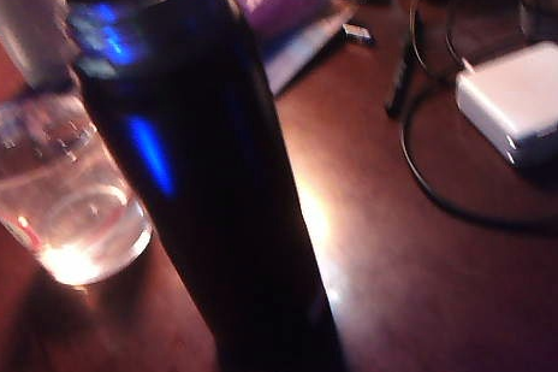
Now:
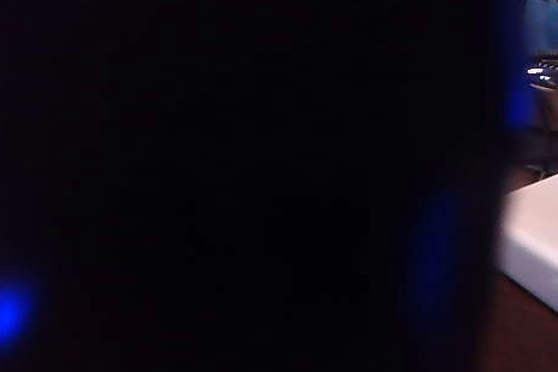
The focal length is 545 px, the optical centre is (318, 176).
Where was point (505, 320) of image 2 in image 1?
[461, 155]
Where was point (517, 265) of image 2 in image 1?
[478, 119]
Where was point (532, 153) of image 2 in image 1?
[536, 31]
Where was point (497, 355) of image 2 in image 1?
[445, 174]
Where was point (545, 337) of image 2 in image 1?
[482, 165]
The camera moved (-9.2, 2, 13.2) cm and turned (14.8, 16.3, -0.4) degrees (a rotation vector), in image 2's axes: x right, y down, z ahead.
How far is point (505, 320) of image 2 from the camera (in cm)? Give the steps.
Match in image 1: (461, 155)
Lens distortion: small
With the camera's turn undone = (461, 155) rotated by (-14.8, -16.3, 0.4) degrees = (303, 298)
Disparity in x = 303 - 505 = -202 px
Pixels from centre = 303 - 318 = -15 px
Depth = (focal length * move right - pixels from centre * move ahead) / disparity = (545 * (-9.2) - (-15) * 13.2) / (-202) = (-5014 - (-198)) / (-202) = -4816 / (-202) = 23.8 cm
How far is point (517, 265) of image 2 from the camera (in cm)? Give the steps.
Match in image 1: (478, 119)
Lens distortion: small
With the camera's turn undone = (478, 119) rotated by (-14.8, -16.3, 0.4) degrees = (318, 262)
Disparity in x = 318 - 517 = -199 px
Pixels from centre = 318 - 318 = 0 px
Depth = (focal length * move right - pixels from centre * move ahead) / disparity = (545 * (-9.2) - 0 * 13.2) / (-199) = (-5014 - 0) / (-199) = -5014 / (-199) = 25.2 cm
